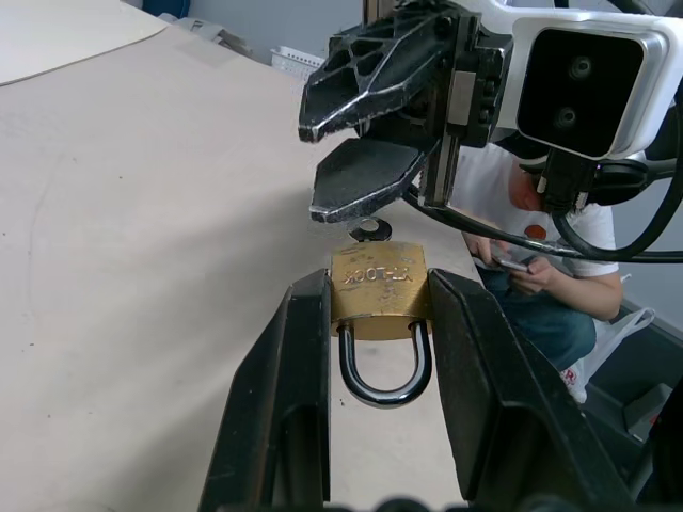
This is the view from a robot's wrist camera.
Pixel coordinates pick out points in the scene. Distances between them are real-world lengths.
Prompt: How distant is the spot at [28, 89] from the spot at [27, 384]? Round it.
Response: about 26 cm

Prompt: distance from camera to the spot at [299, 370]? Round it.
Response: about 7 cm

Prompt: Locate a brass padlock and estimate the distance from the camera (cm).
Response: [377, 278], 10 cm

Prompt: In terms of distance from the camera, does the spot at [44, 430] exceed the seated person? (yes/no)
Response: no

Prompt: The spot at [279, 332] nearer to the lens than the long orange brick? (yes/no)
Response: I can't see the long orange brick here.

